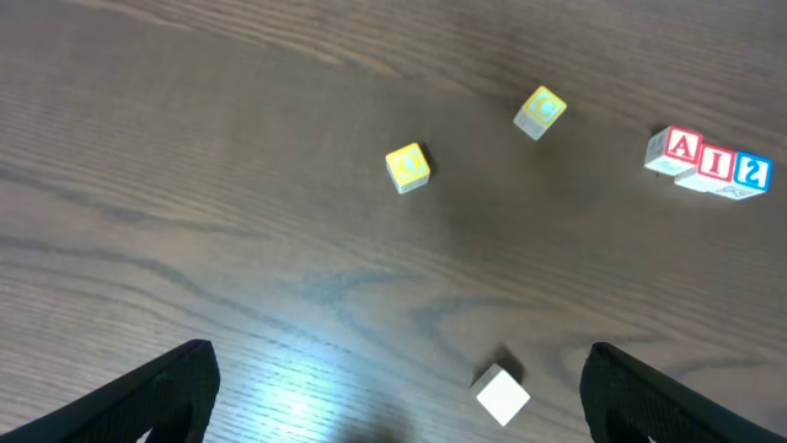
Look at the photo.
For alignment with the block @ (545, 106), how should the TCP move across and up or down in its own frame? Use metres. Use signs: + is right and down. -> (+0.130, -0.009)
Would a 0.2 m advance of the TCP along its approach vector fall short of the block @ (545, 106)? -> Yes
